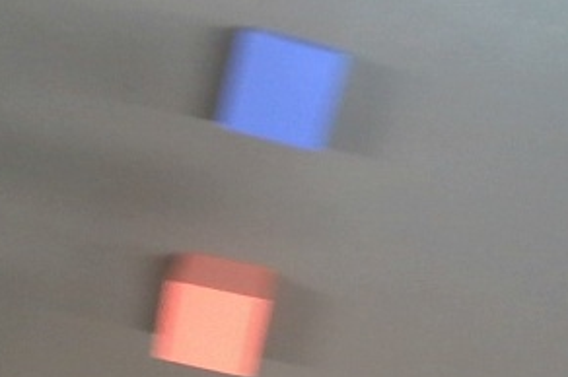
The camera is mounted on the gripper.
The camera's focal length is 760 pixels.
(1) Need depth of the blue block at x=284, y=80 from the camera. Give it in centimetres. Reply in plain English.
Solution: 44cm.
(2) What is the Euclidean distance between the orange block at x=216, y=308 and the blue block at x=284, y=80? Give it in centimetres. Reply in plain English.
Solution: Somewhere around 16cm.
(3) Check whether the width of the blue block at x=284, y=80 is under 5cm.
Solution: nope
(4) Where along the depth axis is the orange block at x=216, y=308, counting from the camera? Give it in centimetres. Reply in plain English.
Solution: About 50cm.
